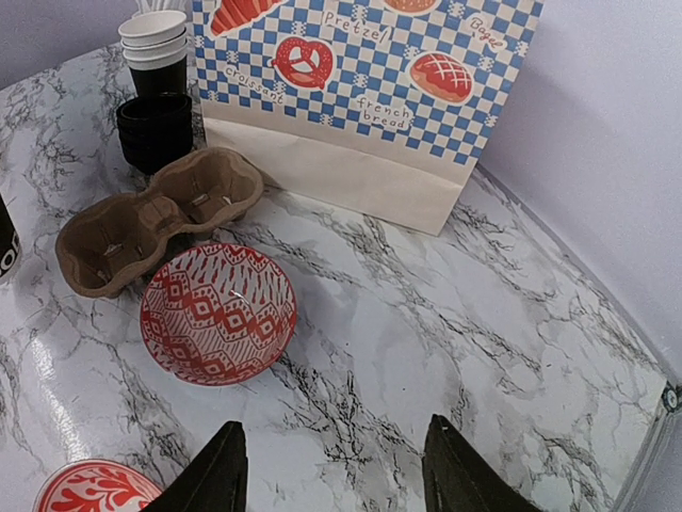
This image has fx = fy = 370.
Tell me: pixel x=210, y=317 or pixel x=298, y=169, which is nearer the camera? That would be pixel x=210, y=317.
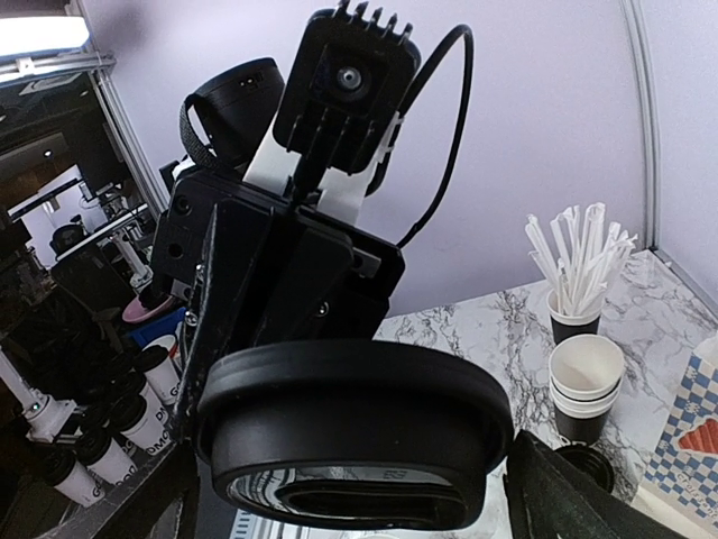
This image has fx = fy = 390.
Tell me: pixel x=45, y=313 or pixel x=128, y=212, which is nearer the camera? That would be pixel x=128, y=212.
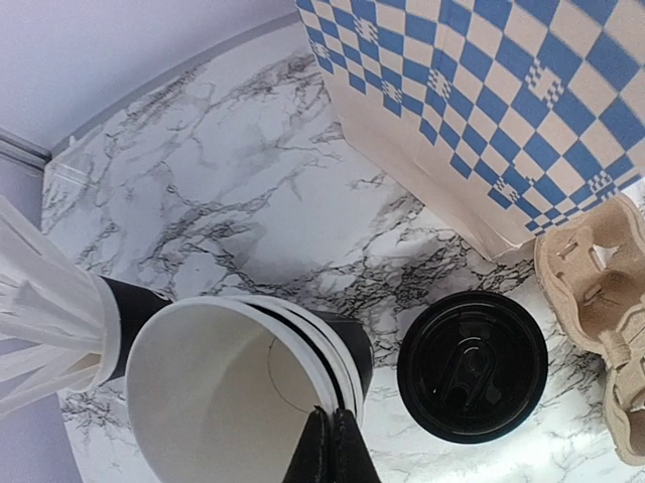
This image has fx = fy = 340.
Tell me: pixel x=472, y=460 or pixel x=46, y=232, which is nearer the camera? That would be pixel x=472, y=460.
